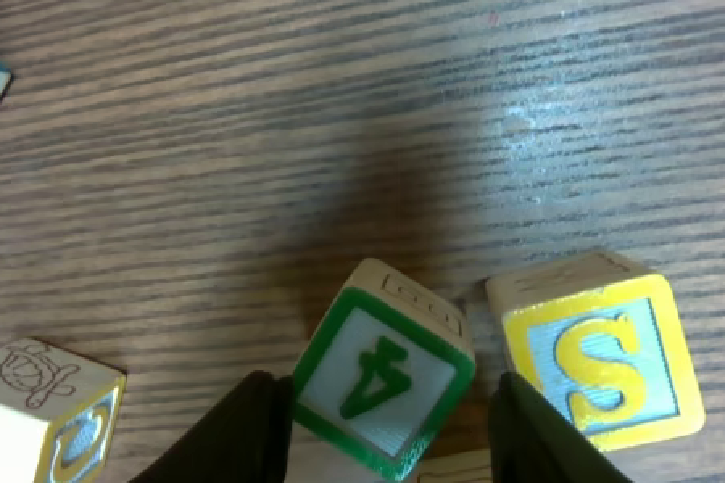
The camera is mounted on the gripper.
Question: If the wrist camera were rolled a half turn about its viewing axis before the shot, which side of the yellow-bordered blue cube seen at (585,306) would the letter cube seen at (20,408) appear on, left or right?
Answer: right

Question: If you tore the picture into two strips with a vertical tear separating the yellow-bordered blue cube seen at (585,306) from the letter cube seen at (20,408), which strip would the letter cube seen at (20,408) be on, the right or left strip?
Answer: left

